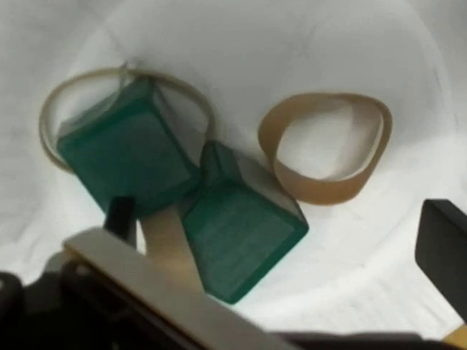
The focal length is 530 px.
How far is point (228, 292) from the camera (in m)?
0.186
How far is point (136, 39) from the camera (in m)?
0.166
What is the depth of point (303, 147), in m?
0.188
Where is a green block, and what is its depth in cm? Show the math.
Position in the image: (130, 147)
Endpoints: (101, 101), (171, 204)
Size in pixels = √((171 − 101)² + (204 − 101)²) = 125 px
Real size ≈ 4.0 cm
Distance = focal length × real size ÷ size in pixels = 530 × 4.0 ÷ 125 = 17.0 cm
